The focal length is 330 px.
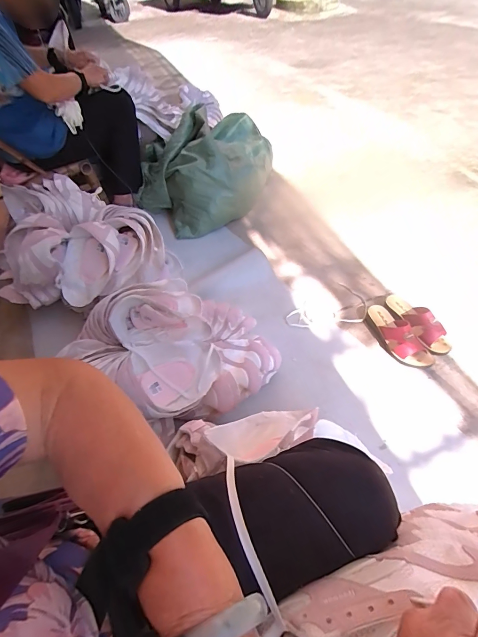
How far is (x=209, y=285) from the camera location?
1107 millimetres

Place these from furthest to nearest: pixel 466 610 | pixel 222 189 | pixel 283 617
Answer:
1. pixel 222 189
2. pixel 283 617
3. pixel 466 610

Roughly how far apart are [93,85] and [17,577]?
4.405ft

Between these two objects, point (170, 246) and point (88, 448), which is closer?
point (88, 448)

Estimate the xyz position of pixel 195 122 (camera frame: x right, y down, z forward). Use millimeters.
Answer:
(-158, -714, 1216)

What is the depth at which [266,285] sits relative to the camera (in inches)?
43.58

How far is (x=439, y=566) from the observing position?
0.873 ft

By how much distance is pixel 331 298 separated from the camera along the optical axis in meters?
1.069

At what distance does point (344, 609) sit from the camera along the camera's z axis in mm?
254

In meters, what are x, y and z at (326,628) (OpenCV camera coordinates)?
(0.064, 0.229, 0.246)

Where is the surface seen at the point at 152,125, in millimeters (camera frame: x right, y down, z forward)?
(-338, -750, 1300)

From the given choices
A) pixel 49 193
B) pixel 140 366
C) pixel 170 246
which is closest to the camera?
pixel 140 366

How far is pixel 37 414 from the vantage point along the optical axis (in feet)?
0.752

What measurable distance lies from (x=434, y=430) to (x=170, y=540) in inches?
31.40

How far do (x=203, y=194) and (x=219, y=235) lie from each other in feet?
0.570

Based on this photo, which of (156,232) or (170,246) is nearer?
(156,232)

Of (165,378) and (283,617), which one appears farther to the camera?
(165,378)

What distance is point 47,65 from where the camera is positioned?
1107 mm

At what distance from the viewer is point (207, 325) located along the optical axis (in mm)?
734

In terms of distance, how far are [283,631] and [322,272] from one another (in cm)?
99.8

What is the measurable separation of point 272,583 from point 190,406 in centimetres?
41.5

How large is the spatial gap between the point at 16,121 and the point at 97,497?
115.1 cm

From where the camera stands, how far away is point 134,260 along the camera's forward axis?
3.013 feet
